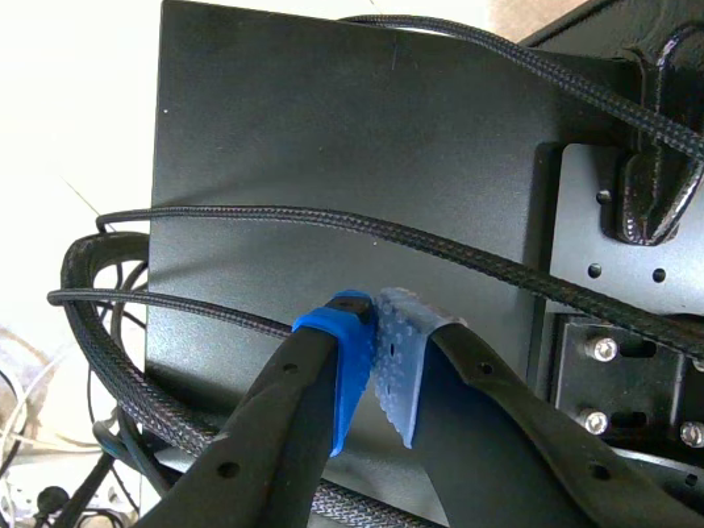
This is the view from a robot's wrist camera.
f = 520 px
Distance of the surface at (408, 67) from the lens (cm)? It's roughly 20.6 cm from the lens.
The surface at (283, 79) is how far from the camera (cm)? Its depth is about 20.0 cm.
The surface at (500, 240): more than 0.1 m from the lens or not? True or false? true
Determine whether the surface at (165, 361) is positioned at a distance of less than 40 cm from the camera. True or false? true
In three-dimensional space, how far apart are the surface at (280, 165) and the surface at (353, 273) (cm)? Best guess: 5.1 cm.
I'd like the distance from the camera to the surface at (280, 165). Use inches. It's about 8.0 in away.
